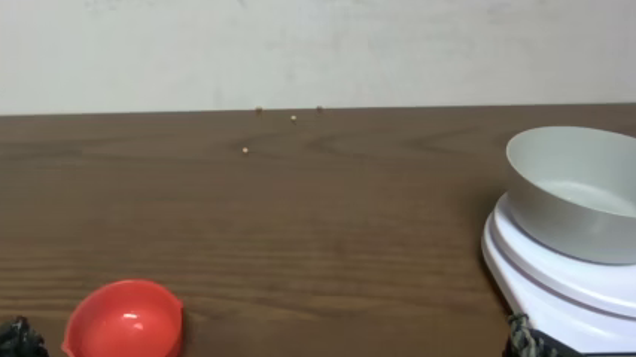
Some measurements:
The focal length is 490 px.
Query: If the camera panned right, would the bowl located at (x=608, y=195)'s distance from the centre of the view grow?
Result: no
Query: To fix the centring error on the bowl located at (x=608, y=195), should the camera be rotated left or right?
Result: right
